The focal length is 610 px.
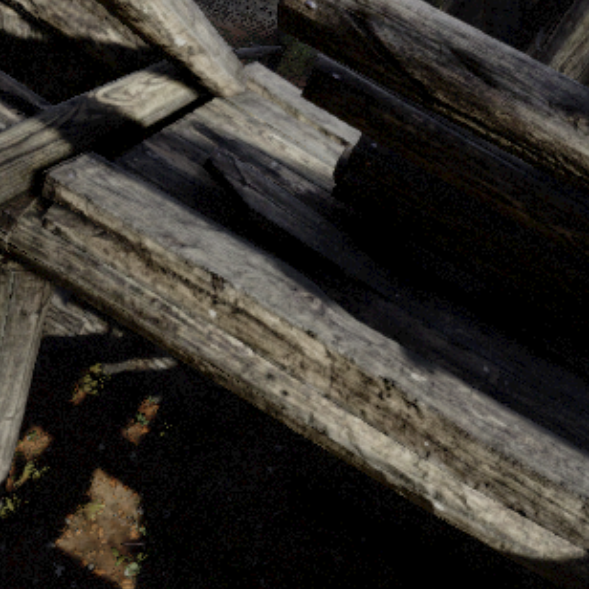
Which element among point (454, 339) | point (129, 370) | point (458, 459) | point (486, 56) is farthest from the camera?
point (129, 370)

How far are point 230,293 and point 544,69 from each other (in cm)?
266

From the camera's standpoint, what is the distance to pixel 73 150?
422 centimetres

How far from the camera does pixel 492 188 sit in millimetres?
2042

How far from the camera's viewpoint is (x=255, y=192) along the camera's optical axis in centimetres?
422

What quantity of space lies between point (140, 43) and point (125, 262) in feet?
9.88

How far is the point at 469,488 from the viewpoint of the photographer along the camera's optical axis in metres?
3.90

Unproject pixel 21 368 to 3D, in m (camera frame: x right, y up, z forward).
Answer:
(-2.17, -0.56, 5.44)

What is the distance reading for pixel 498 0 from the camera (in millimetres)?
8759

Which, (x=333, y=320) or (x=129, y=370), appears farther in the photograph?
(x=129, y=370)

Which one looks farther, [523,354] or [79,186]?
[523,354]

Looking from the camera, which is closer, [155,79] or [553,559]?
[553,559]

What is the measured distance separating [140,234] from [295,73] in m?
16.2

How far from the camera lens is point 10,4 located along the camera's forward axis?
20.9 ft

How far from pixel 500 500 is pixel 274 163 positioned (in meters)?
2.99

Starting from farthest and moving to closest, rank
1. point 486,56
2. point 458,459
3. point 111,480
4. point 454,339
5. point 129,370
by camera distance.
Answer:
point 129,370
point 111,480
point 454,339
point 458,459
point 486,56

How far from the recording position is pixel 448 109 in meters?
1.46

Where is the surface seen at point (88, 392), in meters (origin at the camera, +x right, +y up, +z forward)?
(-2.77, -1.30, 9.17)

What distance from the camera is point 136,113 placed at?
4.70m

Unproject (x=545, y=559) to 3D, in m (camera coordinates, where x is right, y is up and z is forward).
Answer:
(1.61, -1.67, 3.95)

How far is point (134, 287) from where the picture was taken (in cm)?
404

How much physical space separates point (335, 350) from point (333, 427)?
576mm

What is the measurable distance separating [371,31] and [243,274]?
2.49 meters
